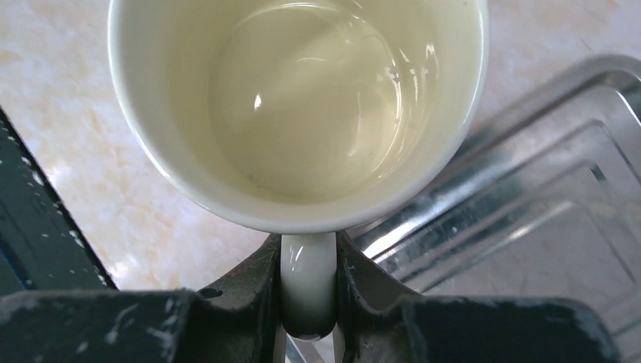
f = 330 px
(1) What's the camera's distance to the spot at pixel (404, 97) in metres? Leave out the unit.
Solution: 0.128
(2) I'm trying to tell which is farther from the camera, the spot at pixel (458, 215) or the spot at pixel (477, 72).
Solution: spot at pixel (458, 215)
(3) From where this photo was taken, how far away is the spot at pixel (108, 91) in metres? Leave out the unit.
Solution: 0.278
(4) Given 0.2 m, is the spot at pixel (489, 228) nearer the camera than that?
Solution: No
(5) How far away does the spot at pixel (400, 255) sit from the point where this was shot in metres? Leave out the unit.
Solution: 0.263
(6) How far is the spot at pixel (520, 176) from me, looking through this camera in metres? Leave out the unit.
Solution: 0.255
